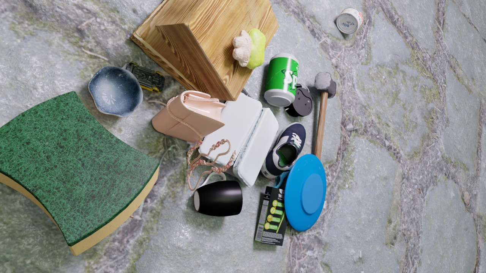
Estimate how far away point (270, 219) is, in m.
0.928
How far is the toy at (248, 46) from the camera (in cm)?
78.6
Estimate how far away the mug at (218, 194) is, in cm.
84.0
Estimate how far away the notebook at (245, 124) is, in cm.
93.9
